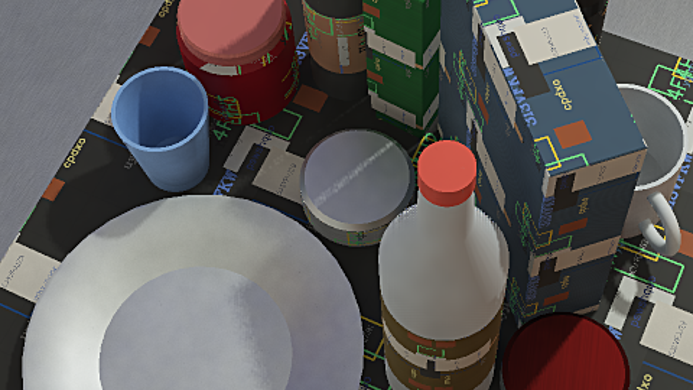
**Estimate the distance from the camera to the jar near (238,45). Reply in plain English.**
It's 38.3 inches away.

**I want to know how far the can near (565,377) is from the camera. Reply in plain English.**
36.2 inches, roughly.

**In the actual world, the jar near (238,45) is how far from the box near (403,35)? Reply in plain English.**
Roughly 4.9 inches.

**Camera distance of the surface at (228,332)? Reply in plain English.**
About 38.5 inches from the camera.

